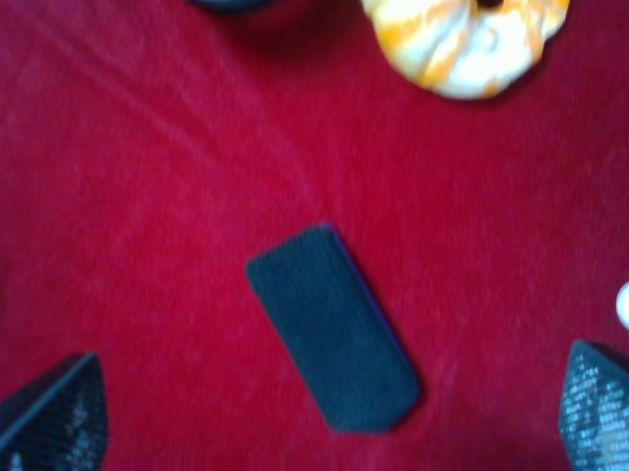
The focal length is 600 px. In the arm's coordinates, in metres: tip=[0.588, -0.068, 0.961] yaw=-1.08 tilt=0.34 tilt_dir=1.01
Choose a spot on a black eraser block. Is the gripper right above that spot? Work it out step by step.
Black eraser block: at (332, 326)
Spot straight below the gripper: (375, 251)
Offset right in the image ≈ -0.021 m
Offset up in the image ≈ -0.037 m
Image right, in the arm's axes = (cos(yaw), sin(yaw)) = (cos(-1.08), sin(-1.08)) = (0.471, -0.882)
Image up, in the arm's axes = (-sin(yaw), cos(yaw)) = (0.882, 0.471)
Move = offset right · image right + offset up · image up = -0.021 · (0.471, -0.882) + (-0.037) · (0.882, 0.471) = (-0.043, 0.001) m
Goal = tip + move = (0.588, -0.068) + (-0.043, 0.001) = (0.545, -0.067) m
Distance to move = √((-0.043)² + 0.001²) = 0.043 m
Lined up (within 0.02 m)? 0.043 ≥ 0.02, so no
